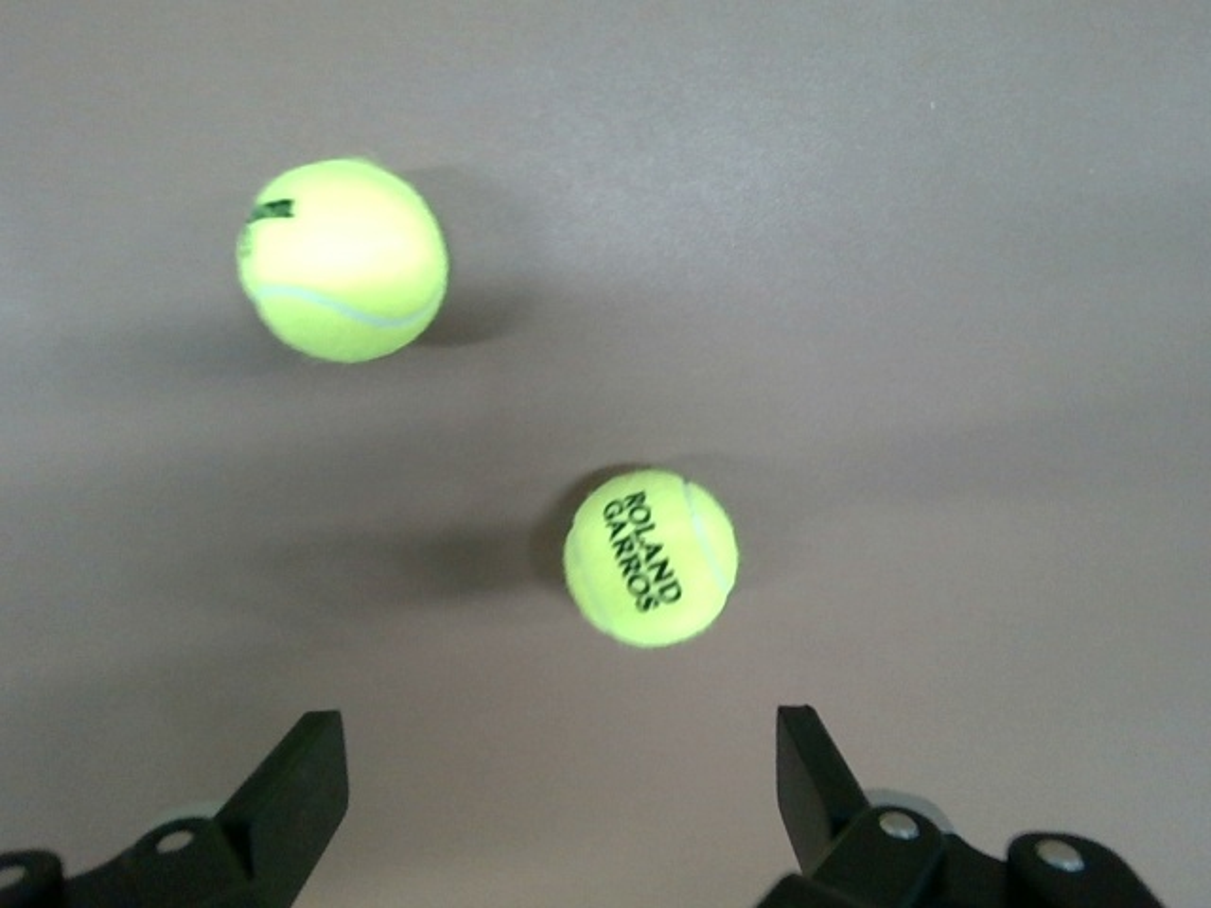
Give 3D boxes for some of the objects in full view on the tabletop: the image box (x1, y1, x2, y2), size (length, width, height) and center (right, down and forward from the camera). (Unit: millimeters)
- yellow tennis ball: [237, 159, 448, 363], [63, 62, 57], [-87, -67, 257] mm
- yellow tennis ball: [564, 469, 738, 647], [63, 61, 57], [16, 36, 292] mm

